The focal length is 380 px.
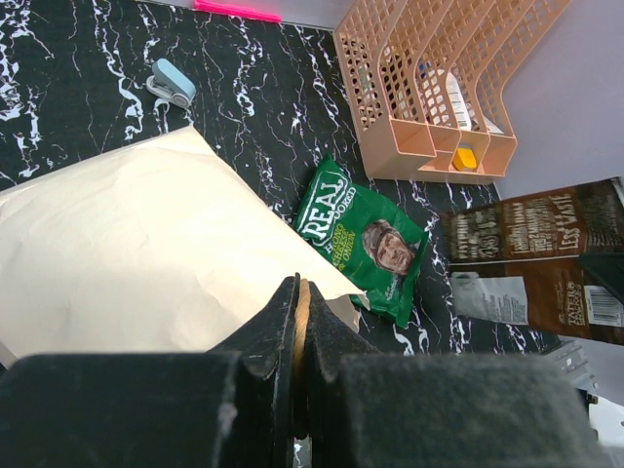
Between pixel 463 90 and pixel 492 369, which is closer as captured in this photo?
pixel 492 369

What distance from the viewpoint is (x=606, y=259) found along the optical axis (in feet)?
1.268

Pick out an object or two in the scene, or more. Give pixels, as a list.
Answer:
- paper bag [127, 253]

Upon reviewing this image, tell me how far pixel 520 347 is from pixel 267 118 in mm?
616

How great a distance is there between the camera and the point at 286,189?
588 millimetres

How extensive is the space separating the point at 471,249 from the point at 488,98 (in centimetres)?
44.2

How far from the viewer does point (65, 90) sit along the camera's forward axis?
48.8 centimetres

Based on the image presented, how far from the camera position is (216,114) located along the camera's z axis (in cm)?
57.7

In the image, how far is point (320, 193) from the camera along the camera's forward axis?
56.9 cm

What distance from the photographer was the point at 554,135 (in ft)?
2.483

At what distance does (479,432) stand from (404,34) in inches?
31.00

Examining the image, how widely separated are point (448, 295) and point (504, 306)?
0.185 metres

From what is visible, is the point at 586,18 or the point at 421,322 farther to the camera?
the point at 586,18

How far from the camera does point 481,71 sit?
29.07 inches

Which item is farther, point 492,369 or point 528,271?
point 528,271

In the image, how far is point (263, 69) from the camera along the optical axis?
647mm

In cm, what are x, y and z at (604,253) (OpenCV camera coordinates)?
(30.9, 1.8, 39.0)

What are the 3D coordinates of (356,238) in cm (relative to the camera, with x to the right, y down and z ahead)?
(7.9, 0.3, 59.2)
